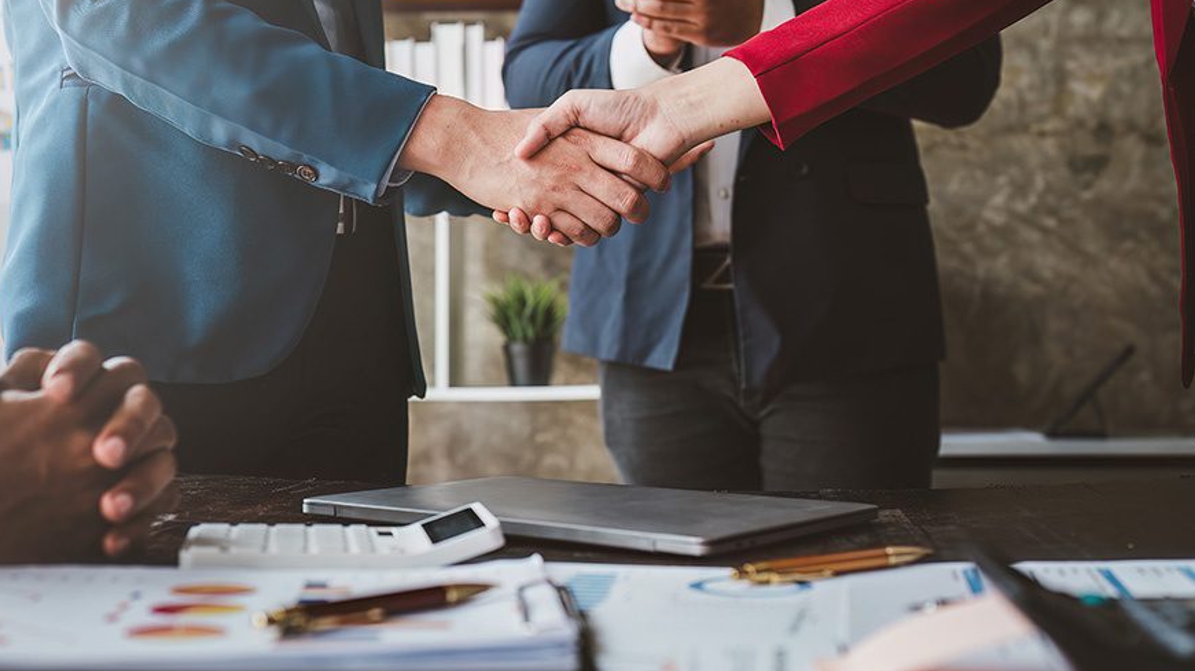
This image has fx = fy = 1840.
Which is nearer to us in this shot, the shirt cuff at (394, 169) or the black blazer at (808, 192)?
the shirt cuff
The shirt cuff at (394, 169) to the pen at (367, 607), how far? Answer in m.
~0.59 m
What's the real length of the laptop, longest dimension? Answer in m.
My estimate is 0.34 m.
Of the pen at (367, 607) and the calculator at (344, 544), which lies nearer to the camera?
I'd say the pen.
